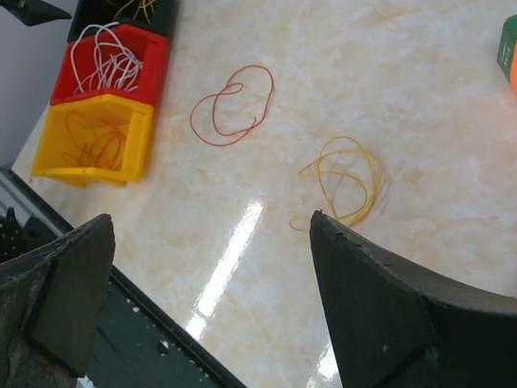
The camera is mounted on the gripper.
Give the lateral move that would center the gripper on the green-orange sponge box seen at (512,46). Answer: Roughly 25.6cm right.
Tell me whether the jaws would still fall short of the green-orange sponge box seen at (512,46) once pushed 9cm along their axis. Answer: yes
